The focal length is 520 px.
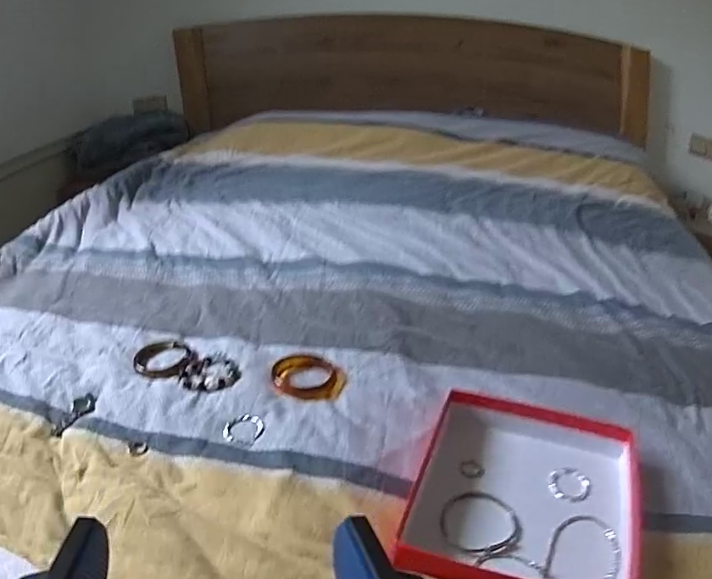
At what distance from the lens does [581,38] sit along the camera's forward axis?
1.67 m

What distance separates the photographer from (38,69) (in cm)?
166.8

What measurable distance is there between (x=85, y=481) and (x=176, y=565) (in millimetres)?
143

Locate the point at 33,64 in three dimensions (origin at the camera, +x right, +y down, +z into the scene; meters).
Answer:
(-1.173, -0.963, 1.640)

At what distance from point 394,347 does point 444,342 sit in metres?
0.07

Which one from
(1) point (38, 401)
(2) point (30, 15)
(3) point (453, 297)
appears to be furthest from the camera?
(2) point (30, 15)

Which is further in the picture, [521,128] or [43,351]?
[521,128]

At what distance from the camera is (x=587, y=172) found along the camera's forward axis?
147.7 cm

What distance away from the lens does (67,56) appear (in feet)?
5.98

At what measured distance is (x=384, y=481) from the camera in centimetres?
44.7

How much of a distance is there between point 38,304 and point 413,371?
59.1 centimetres

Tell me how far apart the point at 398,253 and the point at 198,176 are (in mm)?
782

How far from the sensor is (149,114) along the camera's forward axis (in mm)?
2045

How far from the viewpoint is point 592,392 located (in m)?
0.57

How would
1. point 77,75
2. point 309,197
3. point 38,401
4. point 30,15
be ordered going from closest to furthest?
point 38,401 < point 309,197 < point 30,15 < point 77,75

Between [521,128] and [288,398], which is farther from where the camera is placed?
[521,128]

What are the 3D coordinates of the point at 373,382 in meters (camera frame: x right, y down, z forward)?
(0.020, 0.102, 0.575)

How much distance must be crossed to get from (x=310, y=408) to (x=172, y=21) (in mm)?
1981

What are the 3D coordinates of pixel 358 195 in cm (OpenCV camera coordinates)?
(1.1, -22.2, 122.6)

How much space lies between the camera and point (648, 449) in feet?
1.60

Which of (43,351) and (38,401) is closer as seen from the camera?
(38,401)

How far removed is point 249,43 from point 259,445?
1831mm

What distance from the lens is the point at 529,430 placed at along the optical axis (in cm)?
50.6
